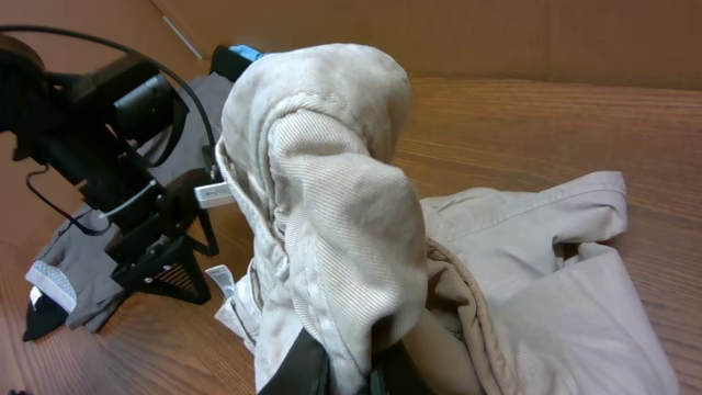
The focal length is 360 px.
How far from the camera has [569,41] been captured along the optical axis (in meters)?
0.429

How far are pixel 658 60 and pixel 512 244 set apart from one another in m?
0.285

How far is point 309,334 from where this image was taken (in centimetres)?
7.3

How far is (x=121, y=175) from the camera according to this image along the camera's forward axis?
324 millimetres

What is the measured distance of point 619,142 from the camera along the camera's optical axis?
398 mm

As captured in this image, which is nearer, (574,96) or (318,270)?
(318,270)

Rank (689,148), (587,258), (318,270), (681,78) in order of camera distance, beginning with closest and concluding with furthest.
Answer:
(318,270) < (587,258) < (689,148) < (681,78)

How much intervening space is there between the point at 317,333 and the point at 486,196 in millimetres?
324

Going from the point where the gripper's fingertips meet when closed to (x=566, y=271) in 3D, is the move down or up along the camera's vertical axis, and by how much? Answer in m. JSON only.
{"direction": "down", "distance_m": 0.030}

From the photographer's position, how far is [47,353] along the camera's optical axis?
585 millimetres

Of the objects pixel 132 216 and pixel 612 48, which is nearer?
pixel 132 216

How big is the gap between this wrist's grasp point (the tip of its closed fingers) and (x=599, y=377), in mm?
286

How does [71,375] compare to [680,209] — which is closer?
[680,209]

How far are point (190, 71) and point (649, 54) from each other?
98.9 cm

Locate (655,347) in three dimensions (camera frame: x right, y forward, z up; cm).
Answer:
(23.5, 26.9, -11.5)

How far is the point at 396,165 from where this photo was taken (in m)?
0.509

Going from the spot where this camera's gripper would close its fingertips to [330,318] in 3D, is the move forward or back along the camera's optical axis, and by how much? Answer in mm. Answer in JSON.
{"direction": "back", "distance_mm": 26}

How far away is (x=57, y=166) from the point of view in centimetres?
30.5

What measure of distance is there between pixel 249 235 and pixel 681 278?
50.6 cm

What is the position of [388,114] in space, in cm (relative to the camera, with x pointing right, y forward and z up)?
(1.1, 9.2, 2.1)

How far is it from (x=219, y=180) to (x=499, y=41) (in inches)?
15.83

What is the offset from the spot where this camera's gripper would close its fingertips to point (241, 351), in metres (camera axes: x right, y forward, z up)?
(-0.133, 0.351, -0.161)

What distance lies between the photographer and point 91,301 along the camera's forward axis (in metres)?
0.561

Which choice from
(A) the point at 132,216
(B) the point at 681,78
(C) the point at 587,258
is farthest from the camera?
(B) the point at 681,78

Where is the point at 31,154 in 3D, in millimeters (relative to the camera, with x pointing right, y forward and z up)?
(-263, 292, 35)

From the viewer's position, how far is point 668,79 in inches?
15.96

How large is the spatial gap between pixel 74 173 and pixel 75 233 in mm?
390
